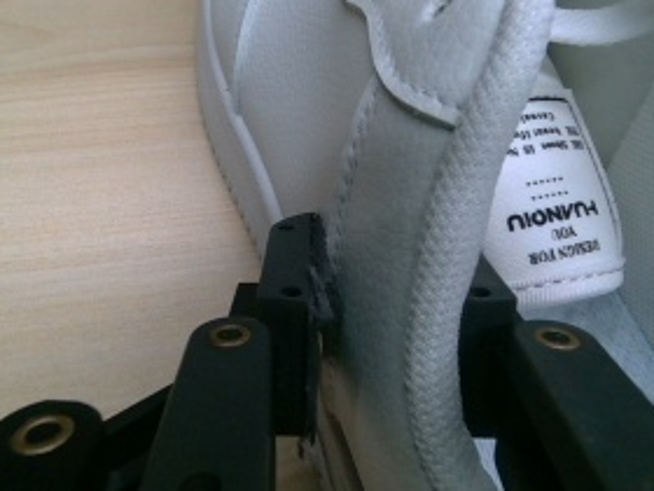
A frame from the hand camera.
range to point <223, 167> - 6in
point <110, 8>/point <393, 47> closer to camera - Point <393, 47>
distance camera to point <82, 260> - 6in
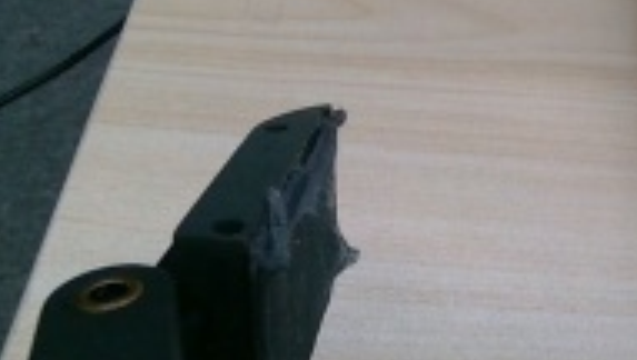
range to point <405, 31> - 8in
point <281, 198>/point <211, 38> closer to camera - Point <281, 198>
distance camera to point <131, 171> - 6in
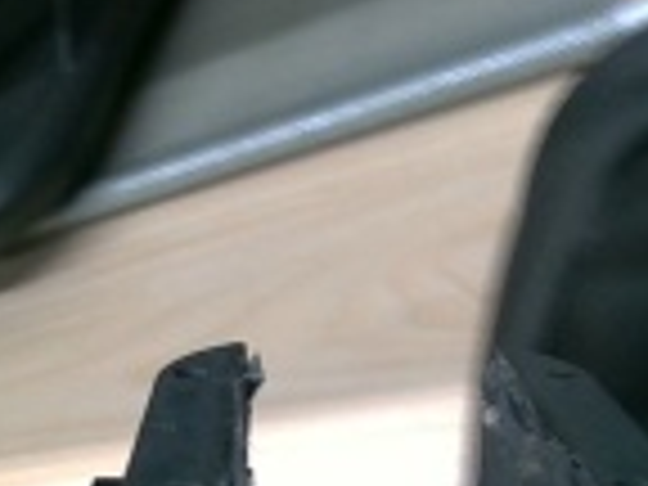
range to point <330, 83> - 12in
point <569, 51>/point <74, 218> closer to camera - Point <569, 51>
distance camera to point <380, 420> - 9in
